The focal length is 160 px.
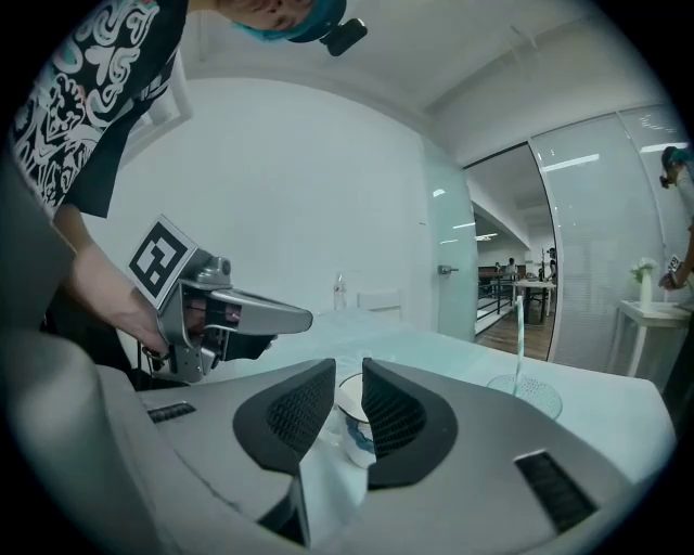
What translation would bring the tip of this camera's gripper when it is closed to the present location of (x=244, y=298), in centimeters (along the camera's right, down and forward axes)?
(-9.4, -3.1, 3.9)

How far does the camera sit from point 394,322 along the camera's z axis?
0.65 meters

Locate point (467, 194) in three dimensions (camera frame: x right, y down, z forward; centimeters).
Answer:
(139.5, -94.7, 153.8)

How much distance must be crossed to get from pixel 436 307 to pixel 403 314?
11.69 inches

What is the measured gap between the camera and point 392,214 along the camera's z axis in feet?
3.71

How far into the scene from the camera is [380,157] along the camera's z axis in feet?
3.62

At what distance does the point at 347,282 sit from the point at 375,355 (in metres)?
0.61

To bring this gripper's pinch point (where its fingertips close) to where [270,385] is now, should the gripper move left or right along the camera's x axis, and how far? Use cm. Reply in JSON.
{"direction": "left", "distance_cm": 3.0}

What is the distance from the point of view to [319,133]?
898 millimetres

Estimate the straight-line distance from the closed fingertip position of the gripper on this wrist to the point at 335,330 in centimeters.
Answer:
50.0

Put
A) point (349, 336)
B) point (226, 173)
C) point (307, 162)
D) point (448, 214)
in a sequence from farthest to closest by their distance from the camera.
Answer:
point (448, 214) → point (307, 162) → point (226, 173) → point (349, 336)

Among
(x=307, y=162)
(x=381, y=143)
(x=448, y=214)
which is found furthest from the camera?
(x=448, y=214)

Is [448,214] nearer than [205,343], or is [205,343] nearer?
[205,343]

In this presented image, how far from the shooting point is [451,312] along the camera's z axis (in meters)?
1.29

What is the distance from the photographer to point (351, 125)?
1.00 metres

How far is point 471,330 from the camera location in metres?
1.52

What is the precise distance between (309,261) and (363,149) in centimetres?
94.4

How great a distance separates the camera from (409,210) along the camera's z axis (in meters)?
1.21

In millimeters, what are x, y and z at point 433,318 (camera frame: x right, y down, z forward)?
(752, 370, 1324)

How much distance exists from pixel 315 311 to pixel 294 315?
75.3cm

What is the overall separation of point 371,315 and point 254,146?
114.6 cm

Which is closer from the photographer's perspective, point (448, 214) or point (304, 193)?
point (304, 193)

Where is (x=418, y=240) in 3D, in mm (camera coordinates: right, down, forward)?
(564, -289, 1240)

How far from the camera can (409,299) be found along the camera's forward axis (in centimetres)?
119.1

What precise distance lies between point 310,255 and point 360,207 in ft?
1.51

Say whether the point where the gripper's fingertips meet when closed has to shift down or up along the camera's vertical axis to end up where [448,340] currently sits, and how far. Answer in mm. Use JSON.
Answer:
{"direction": "down", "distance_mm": 146}

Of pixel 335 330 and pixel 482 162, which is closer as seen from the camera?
pixel 335 330
